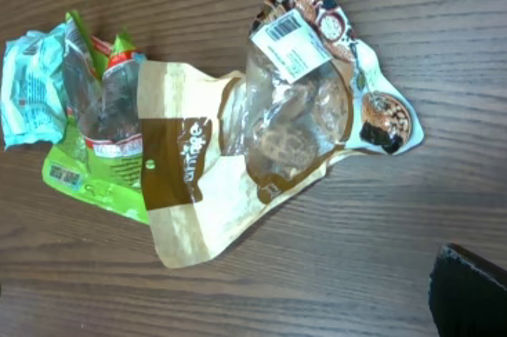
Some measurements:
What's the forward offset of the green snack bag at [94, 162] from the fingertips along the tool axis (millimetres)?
256 mm.
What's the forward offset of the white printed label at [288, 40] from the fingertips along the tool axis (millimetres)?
233 mm.
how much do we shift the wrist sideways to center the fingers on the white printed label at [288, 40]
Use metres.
Right: 0.052 m.
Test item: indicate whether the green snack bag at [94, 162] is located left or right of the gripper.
Left.
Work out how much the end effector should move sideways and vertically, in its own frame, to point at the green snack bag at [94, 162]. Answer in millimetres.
Left: 102 mm, then down: 135 mm.
